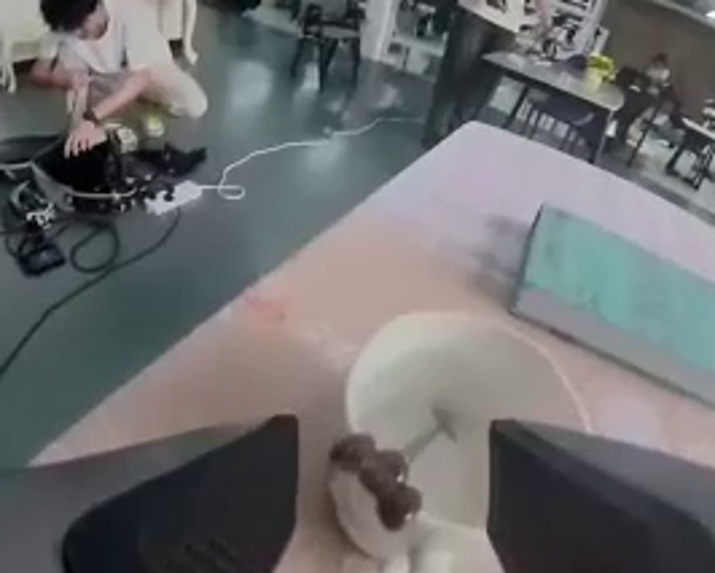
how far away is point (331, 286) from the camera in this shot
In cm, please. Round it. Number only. 32
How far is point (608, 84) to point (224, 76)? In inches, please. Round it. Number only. 107
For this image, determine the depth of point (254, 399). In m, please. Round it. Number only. 0.24
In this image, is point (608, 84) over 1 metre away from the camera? Yep.
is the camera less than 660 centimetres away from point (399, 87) Yep.
